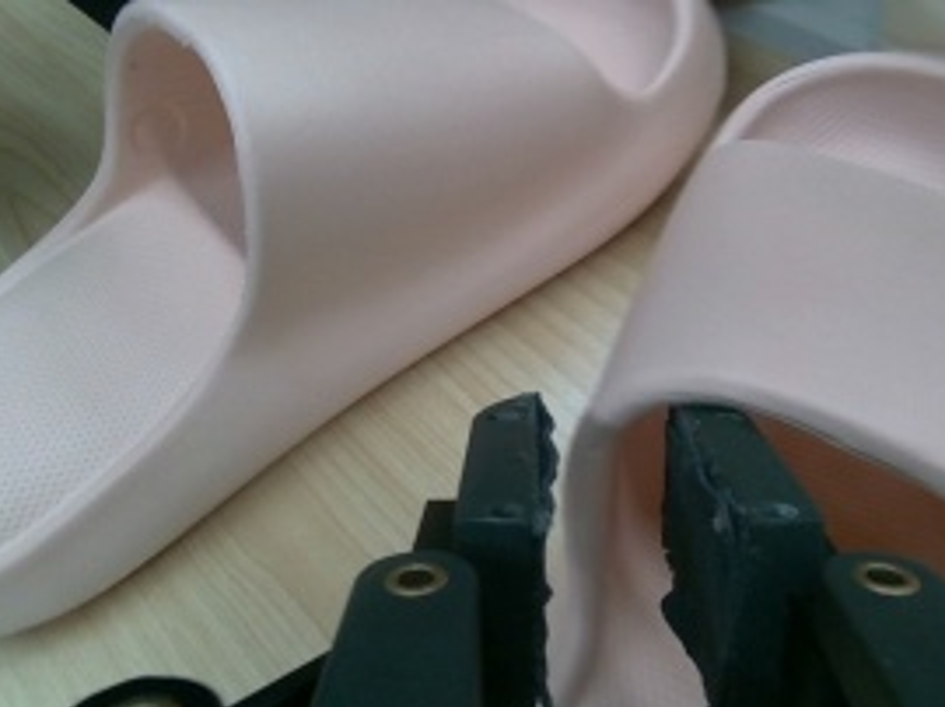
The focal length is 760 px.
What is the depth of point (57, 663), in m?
0.18
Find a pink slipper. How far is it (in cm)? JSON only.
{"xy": [379, 155], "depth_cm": 15.5}
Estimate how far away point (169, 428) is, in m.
0.17
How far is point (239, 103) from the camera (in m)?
0.13
